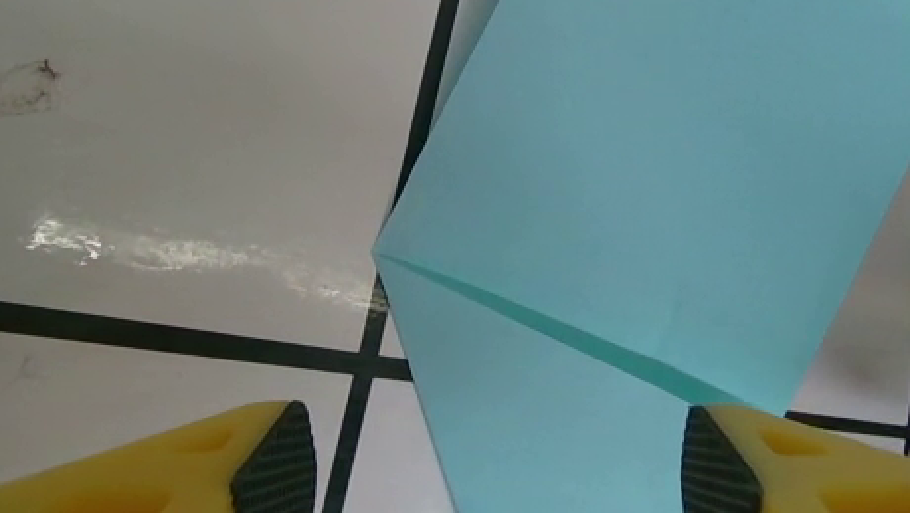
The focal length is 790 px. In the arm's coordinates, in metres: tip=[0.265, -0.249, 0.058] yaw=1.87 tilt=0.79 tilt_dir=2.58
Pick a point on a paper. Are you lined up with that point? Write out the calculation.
Paper: pixel (699, 90)
Going straight down, the gripper lands at: (319, 359)
Offset right in the picture: about 0.080 m
Offset up in the picture: about 0.051 m
Picture right, in the arm's axes = (cos(yaw), sin(yaw)) = (cos(1.87), sin(1.87)) = (-0.295, 0.956)
Picture up, in the arm's axes = (-sin(yaw), cos(yaw)) = (-0.956, -0.295)
Move = offset right * picture right + offset up * picture up = 0.080 * (-0.295, 0.956) + 0.051 * (-0.956, -0.295) = (-0.072, 0.061) m
New position = tip + move = (0.265, -0.249) + (-0.072, 0.061) = (0.193, -0.188) m
Distance to move = sqrt((-0.072)^2 + 0.061^2) = 0.094 m
Lined up (within 0.02 m)? 0.094 >= 0.02, so no
